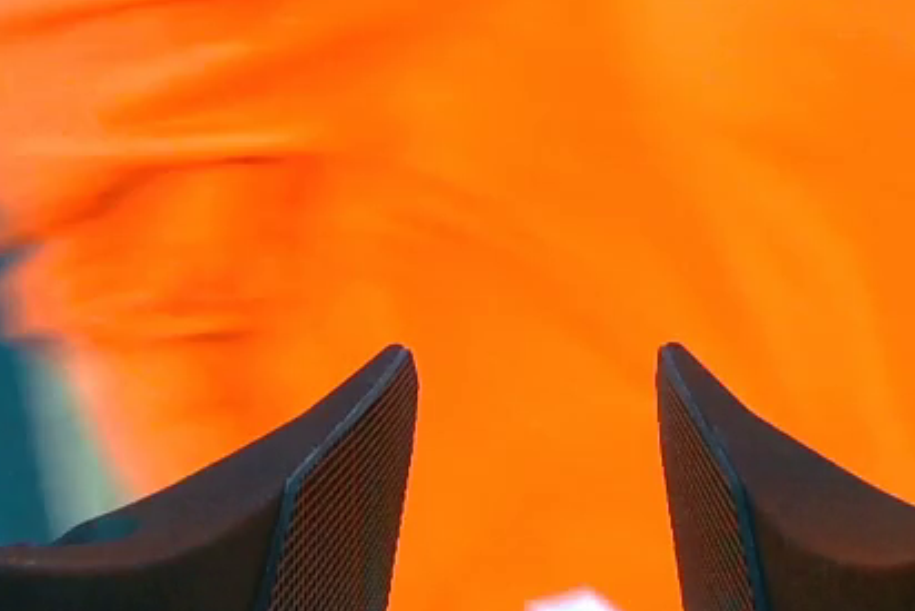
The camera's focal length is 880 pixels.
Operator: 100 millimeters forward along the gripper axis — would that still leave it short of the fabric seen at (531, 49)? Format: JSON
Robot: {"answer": true}
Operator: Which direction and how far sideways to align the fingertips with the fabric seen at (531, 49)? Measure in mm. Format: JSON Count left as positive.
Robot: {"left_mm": 6}
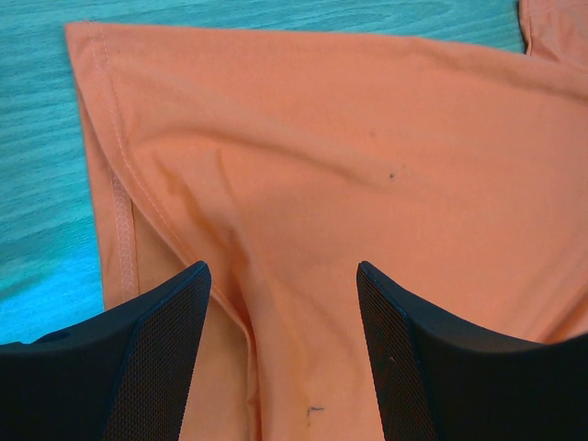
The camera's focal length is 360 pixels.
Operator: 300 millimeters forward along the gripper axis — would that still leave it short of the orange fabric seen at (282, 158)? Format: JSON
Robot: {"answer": false}
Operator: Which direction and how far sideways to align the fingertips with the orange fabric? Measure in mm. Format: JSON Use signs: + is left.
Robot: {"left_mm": 4}
